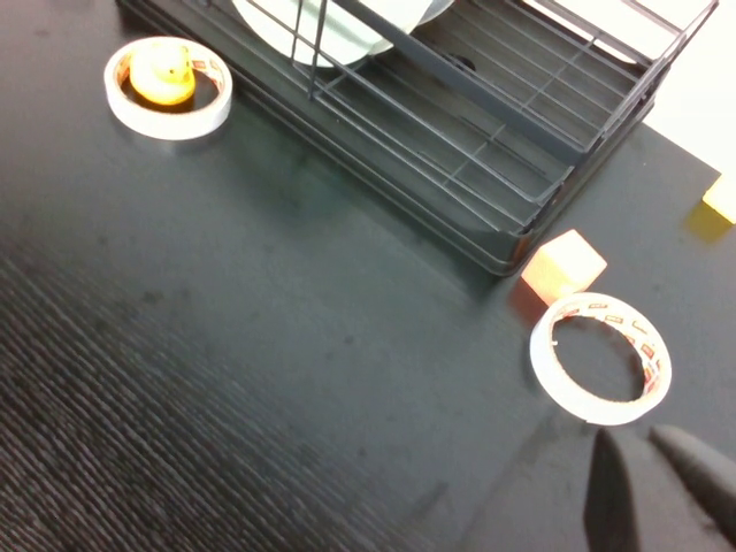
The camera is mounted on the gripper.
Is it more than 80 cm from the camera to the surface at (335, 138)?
no
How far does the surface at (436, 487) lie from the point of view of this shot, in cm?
42.7 cm, roughly.
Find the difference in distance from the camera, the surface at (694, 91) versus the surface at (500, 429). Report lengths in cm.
The surface at (694, 91) sits 19.8 cm further back.
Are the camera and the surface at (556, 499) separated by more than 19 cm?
yes
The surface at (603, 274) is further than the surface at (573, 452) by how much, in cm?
9.3 cm, approximately.
